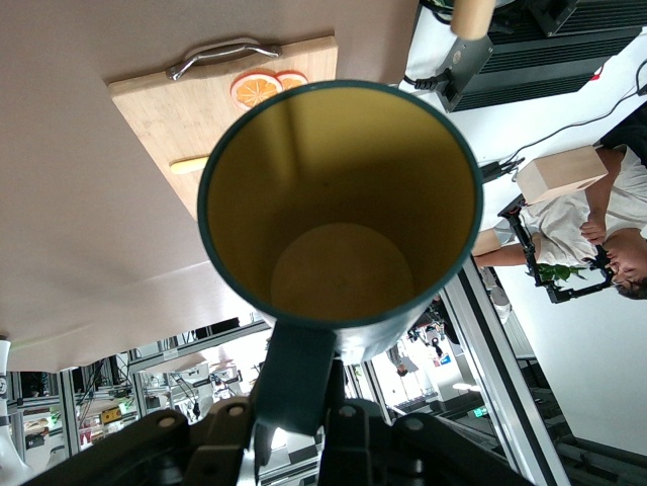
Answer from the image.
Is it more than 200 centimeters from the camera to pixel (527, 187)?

nope

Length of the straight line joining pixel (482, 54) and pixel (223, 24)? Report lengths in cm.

around 30.6 centimeters

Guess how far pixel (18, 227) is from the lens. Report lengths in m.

around 0.556 meters

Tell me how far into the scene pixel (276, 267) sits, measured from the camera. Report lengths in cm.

around 19.6 centimeters

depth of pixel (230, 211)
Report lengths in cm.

around 13.8 centimeters

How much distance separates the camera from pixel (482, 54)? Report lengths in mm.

around 472 millimeters

